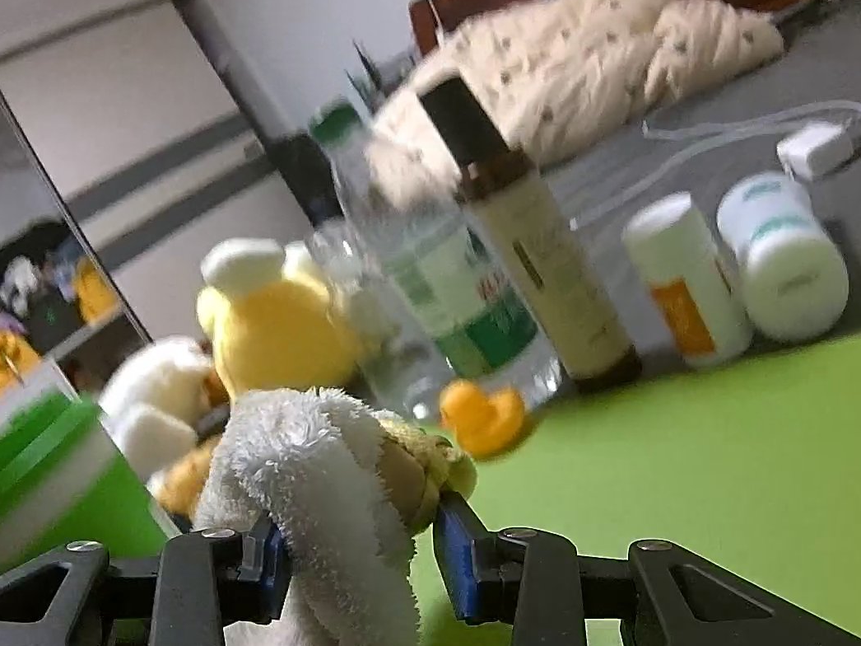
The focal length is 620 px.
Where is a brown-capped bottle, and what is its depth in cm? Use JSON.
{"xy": [541, 248], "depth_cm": 30.9}
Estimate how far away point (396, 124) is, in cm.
131.1
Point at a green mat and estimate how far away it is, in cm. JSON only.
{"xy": [779, 495], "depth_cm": 18.5}
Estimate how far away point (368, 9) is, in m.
2.209
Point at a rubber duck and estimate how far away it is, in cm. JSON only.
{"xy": [483, 417], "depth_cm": 34.2}
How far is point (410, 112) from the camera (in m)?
1.279
